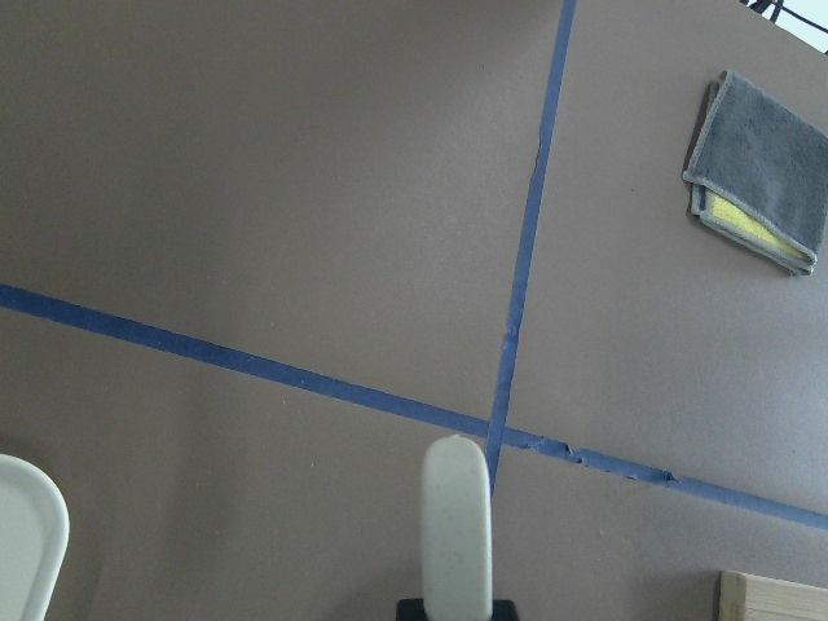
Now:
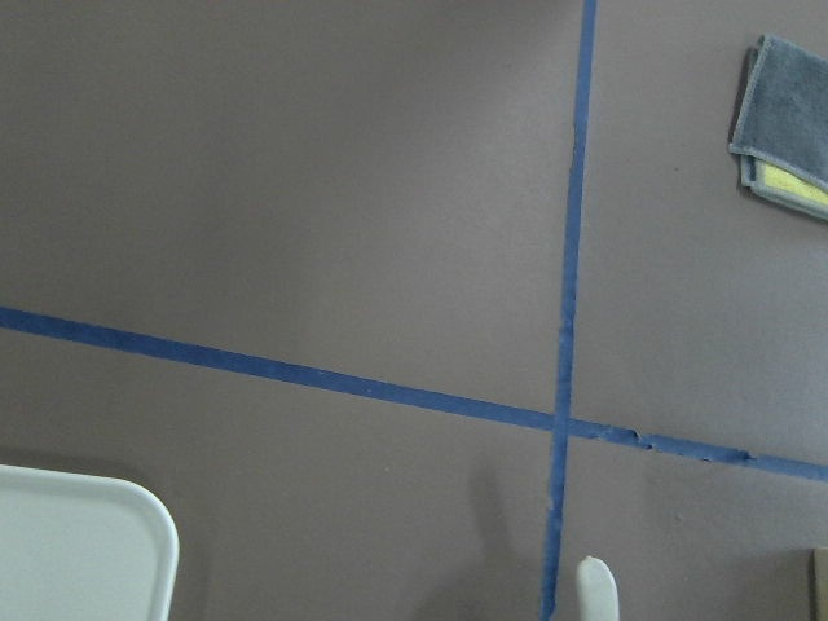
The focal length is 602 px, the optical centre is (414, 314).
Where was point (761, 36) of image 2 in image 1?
[723, 72]
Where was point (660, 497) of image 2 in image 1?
[584, 512]
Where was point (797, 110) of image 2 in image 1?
[749, 147]
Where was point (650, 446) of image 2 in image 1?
[580, 461]
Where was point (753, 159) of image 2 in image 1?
[705, 189]
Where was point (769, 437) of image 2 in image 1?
[691, 461]
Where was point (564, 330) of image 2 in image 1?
[509, 337]
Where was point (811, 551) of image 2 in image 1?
[719, 574]
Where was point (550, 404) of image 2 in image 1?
[487, 410]
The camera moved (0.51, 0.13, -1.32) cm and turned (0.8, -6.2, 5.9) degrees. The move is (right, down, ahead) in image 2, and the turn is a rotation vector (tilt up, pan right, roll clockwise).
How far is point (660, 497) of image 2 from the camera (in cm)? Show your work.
Match in image 1: (584, 512)
Lens distortion: small
Without the rotation = (584, 512) rotated by (-0.8, 6.2, -5.9) degrees = (679, 507)
Disparity in x = 679 - 660 = 19 px
Pixels from centre = 679 - 414 = 265 px
Depth = (focal length * move right - pixels from centre * move ahead) / disparity = (602 * 0.51 - 265 * (-1.32)) / 19 = (307.02 - (-349.8)) / 19 = 656.82 / 19 = 34.6 cm
